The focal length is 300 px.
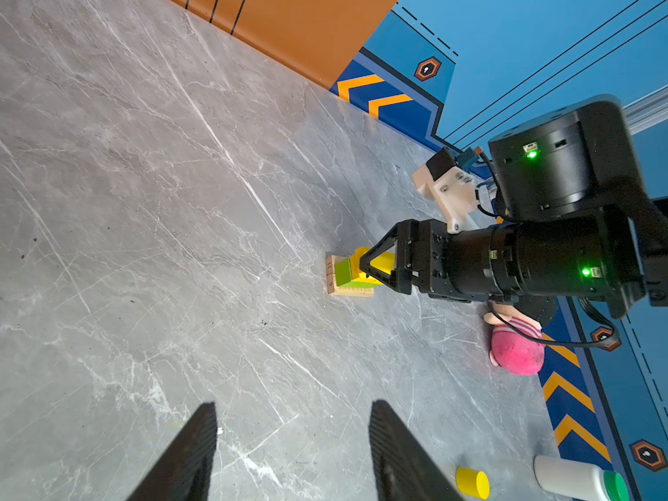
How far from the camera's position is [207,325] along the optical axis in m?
0.293

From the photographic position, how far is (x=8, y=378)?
7.49 inches

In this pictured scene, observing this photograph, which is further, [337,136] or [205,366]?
[337,136]

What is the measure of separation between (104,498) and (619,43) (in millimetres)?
938

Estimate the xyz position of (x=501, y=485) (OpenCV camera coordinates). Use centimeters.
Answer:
(26.3, 35.1, 51.3)

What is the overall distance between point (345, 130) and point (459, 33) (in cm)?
23.4

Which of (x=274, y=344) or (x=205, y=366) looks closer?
(x=205, y=366)

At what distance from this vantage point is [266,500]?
0.924ft

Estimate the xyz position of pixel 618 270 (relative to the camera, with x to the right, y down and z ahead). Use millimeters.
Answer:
(183, 12, 221)

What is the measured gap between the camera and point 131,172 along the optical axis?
0.950 feet

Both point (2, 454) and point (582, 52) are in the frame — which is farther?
point (582, 52)

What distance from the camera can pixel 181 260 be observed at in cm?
29.6

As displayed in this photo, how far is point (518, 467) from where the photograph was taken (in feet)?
1.826

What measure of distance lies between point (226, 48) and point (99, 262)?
354 mm

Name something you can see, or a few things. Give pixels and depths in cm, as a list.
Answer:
- yellow cylinder [473, 483]: 43.5 cm

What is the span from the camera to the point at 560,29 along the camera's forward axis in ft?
1.819

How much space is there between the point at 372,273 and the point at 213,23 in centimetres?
45.0

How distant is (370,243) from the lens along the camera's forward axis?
1.632 feet
